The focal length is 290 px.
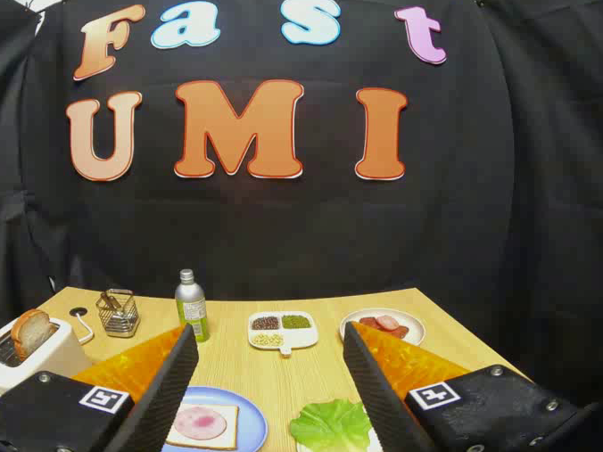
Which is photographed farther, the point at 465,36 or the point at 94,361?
the point at 465,36

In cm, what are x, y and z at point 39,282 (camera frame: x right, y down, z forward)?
(-98.5, 27.4, 76.2)

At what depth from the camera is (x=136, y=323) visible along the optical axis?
59.8cm

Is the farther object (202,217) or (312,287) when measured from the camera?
(312,287)

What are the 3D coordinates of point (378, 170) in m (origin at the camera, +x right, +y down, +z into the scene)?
(0.230, -0.183, 0.827)

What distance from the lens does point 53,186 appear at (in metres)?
0.761

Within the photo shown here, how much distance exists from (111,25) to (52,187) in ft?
2.359

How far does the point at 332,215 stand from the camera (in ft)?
2.809

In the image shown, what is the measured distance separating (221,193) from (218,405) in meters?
0.627

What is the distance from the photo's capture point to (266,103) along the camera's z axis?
2.421 ft

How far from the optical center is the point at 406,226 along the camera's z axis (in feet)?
2.920

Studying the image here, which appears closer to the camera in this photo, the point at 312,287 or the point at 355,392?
the point at 355,392

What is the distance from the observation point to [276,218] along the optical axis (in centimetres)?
84.3

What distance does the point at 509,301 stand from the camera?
0.900 m

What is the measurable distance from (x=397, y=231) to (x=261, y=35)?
0.810 m

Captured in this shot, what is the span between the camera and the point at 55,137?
713 mm

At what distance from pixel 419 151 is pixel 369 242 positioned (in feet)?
1.179
